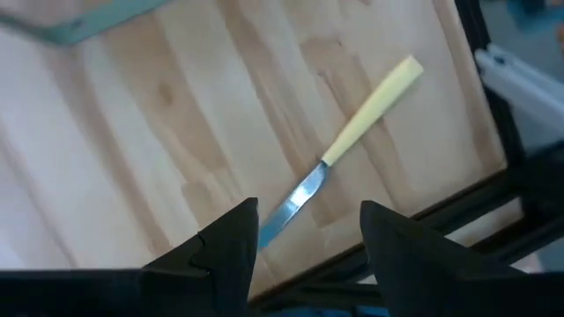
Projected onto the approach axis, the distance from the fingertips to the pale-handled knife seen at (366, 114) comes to 140 mm.
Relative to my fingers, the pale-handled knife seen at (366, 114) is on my right.
